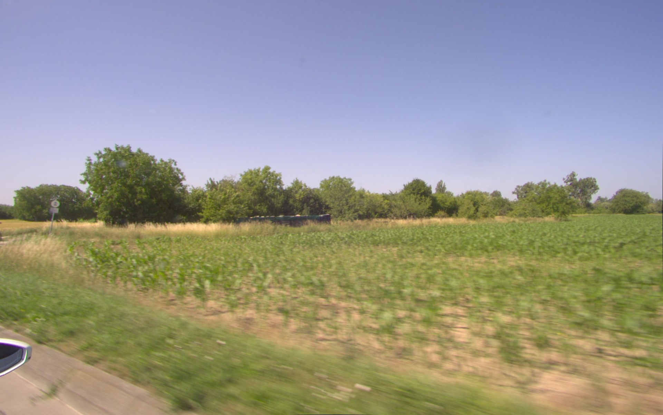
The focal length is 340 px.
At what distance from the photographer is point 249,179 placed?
2091 inches

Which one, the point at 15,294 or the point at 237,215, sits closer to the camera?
the point at 15,294

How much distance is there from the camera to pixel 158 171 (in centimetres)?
4491

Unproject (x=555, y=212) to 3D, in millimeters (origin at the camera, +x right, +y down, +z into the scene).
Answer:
(50400, -366, 76511)

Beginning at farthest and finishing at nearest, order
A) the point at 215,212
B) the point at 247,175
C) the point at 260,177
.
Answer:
the point at 260,177
the point at 247,175
the point at 215,212

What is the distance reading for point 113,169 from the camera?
41.4 metres

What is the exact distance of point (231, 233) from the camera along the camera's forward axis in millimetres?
28776

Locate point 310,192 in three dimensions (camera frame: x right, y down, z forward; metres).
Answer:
(-3.60, -3.56, 58.67)

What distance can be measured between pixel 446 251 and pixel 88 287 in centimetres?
1477

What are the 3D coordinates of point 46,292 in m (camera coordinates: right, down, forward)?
(-4.81, 1.27, 5.71)

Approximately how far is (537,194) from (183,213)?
7526 cm

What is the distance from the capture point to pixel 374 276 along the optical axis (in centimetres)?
964

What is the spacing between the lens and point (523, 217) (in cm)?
6808

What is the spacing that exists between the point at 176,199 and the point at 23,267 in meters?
39.9

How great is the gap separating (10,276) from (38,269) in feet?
2.40

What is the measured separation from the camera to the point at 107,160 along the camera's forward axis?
4125cm

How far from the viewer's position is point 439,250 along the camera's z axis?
655 inches

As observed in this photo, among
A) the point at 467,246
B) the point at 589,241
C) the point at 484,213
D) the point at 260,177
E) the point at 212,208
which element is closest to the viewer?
the point at 467,246

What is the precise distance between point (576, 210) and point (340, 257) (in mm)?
79668

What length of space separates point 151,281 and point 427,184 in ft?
237

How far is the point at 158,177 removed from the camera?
5367 centimetres

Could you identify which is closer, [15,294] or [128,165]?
[15,294]

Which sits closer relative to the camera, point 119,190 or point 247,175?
point 119,190
